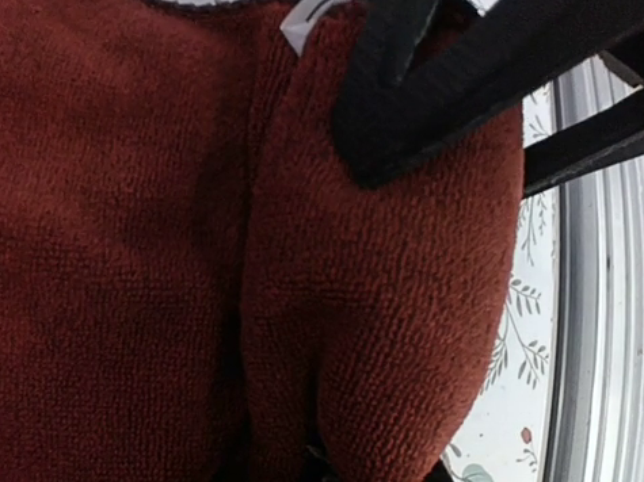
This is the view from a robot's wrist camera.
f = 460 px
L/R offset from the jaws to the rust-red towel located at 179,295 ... left by 39 mm
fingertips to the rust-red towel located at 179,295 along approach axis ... 8 mm
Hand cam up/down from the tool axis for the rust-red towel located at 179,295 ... up
